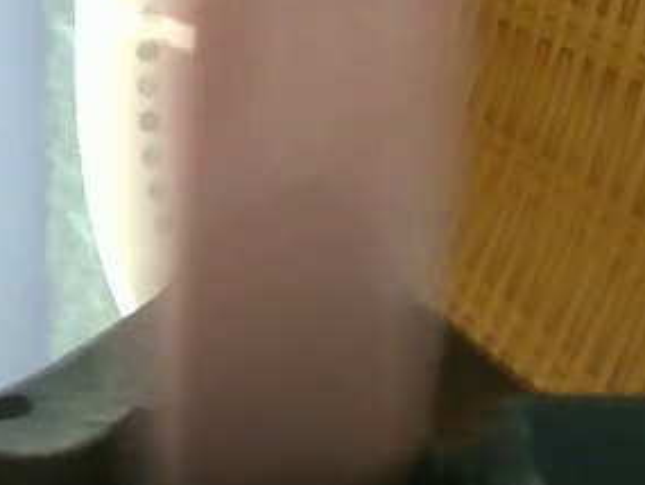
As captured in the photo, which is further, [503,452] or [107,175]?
[107,175]

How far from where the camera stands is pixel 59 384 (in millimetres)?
84

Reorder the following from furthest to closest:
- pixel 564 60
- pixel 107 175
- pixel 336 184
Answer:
pixel 107 175 > pixel 564 60 > pixel 336 184

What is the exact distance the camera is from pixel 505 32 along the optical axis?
0.619 feet

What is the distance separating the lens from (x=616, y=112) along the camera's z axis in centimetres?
16.4

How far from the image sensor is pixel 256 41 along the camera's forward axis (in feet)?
0.21

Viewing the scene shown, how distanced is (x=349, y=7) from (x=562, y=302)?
0.13 meters

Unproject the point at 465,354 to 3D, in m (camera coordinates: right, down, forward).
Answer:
(0.014, 0.011, 0.091)

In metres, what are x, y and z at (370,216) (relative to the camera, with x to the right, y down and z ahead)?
(0.004, -0.002, 0.071)

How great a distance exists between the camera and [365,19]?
0.07 meters

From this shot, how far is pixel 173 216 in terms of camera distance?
2.69 inches

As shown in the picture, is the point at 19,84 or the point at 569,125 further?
the point at 19,84

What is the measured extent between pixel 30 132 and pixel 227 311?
28.64 inches

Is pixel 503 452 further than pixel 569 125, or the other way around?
pixel 569 125

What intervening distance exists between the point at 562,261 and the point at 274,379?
0.394 ft

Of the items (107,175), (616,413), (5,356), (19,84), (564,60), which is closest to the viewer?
(616,413)

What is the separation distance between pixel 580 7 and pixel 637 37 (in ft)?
0.05

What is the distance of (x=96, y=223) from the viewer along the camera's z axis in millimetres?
293

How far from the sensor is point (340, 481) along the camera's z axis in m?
0.08

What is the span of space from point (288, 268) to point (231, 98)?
1.4 centimetres

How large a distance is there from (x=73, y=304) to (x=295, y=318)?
2.146 ft

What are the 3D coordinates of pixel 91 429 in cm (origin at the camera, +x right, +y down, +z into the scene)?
(-1.8, 1.4, 7.1)

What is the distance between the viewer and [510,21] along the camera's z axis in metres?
0.19
